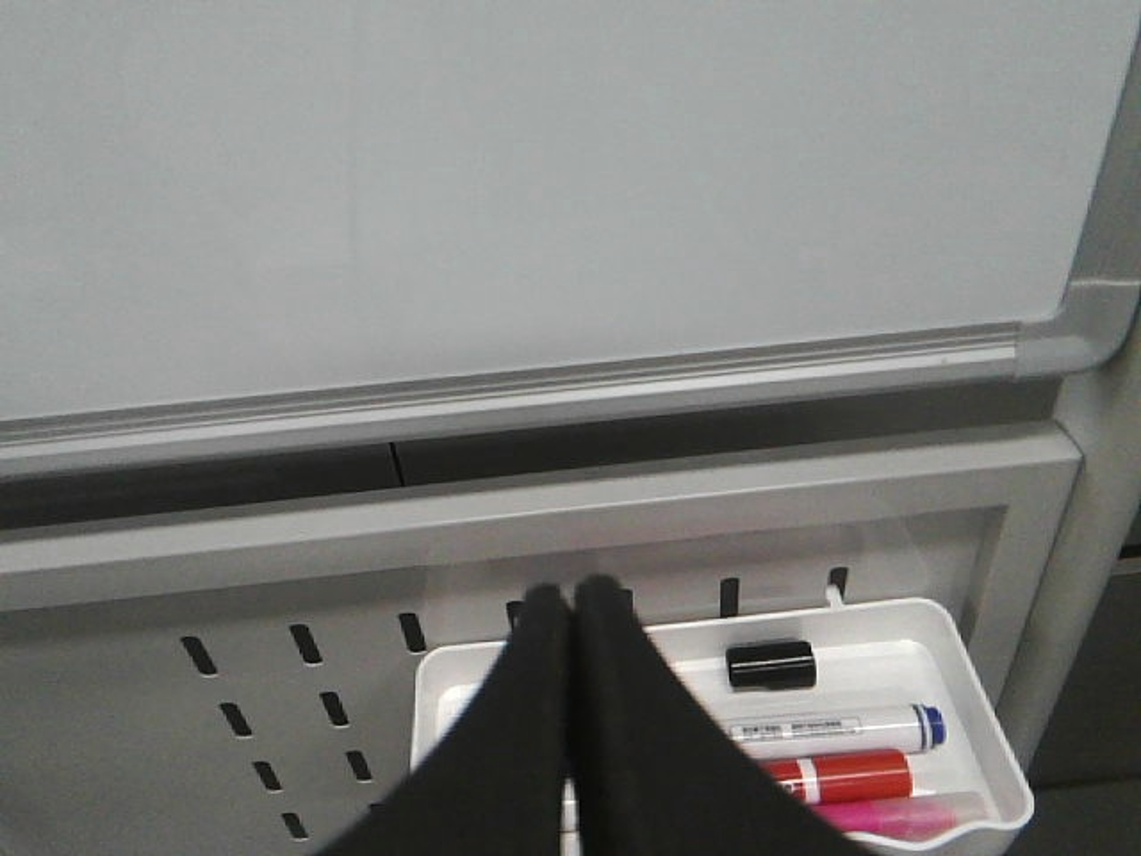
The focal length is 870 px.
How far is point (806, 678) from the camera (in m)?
0.327
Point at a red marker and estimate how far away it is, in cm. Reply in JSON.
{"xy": [853, 780], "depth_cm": 29.1}
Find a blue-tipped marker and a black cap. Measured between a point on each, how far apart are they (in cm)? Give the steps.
Blue-tipped marker: at (838, 726), depth ≈ 30.8 cm
Black cap: at (771, 667), depth ≈ 33.0 cm
Difference in the image plane ≈ 2.3 cm
Depth difference = 33.0 − 30.8 = 2.2 cm
Distance = √(difference in the image plane² + depth difference²) = √(2.3² + 2.2²) = 3.2 cm
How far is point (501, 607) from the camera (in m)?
0.328
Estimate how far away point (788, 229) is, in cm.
23.3
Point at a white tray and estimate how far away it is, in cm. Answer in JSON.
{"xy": [972, 705], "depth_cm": 30.2}
